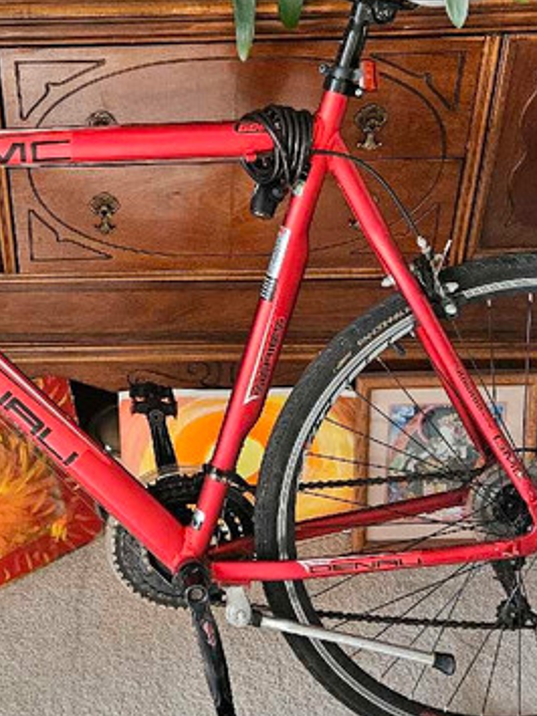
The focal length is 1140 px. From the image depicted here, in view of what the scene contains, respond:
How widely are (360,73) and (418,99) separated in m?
0.27

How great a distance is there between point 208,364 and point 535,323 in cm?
50

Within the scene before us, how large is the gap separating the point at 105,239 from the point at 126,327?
6.3 inches

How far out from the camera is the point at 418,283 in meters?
1.37

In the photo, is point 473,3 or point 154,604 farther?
point 154,604

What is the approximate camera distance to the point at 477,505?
62.1 inches

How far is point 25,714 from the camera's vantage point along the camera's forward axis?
166 centimetres

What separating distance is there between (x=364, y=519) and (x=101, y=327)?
1.54ft

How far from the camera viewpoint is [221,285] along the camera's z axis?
1.68 metres

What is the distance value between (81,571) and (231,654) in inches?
11.2

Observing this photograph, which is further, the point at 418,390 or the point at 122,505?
the point at 418,390

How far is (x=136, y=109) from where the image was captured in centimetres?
149

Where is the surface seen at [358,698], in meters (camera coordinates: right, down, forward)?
(0.11, 0.45, 1.60)

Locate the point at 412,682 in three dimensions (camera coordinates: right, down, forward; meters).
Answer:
(0.20, 0.47, 1.76)

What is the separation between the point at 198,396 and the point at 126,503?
0.35 metres

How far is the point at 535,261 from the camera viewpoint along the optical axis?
1.41 metres

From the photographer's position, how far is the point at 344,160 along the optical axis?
4.28 feet

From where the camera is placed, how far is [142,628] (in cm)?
178

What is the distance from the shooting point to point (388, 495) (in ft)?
6.22

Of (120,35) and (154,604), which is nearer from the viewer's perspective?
(120,35)

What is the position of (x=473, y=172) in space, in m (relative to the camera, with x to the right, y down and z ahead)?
(0.28, -0.26, 1.59)
